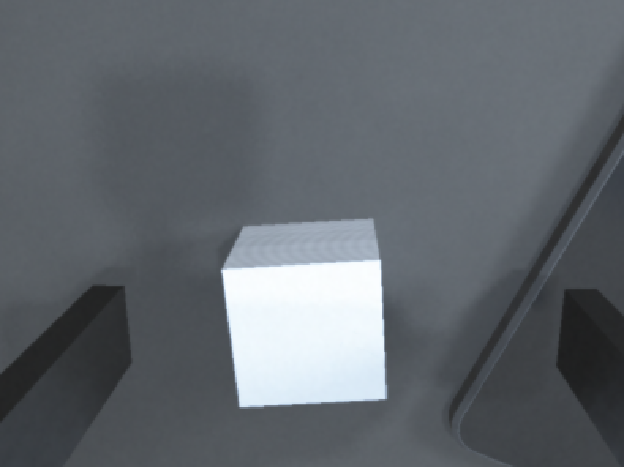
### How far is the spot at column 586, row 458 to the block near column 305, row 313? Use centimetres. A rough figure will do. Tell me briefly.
Estimated: 10 cm.

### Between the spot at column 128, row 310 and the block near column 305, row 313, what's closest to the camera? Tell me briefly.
The block near column 305, row 313 is closest.

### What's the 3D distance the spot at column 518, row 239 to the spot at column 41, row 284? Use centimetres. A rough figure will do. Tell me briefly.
Roughly 14 cm in a straight line.

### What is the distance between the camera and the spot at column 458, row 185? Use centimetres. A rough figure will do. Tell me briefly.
It's about 15 cm away.

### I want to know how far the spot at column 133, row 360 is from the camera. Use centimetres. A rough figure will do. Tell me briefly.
Roughly 17 cm.

